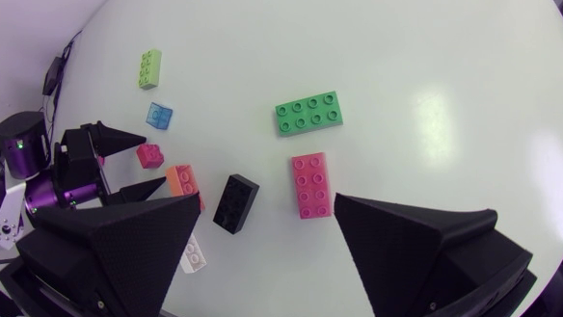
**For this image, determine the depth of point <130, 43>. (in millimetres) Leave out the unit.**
331

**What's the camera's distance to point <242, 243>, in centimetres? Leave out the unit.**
25

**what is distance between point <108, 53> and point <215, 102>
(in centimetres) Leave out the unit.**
40

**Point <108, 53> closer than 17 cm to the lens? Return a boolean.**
False

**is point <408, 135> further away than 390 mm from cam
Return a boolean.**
False

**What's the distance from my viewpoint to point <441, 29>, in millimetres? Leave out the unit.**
173

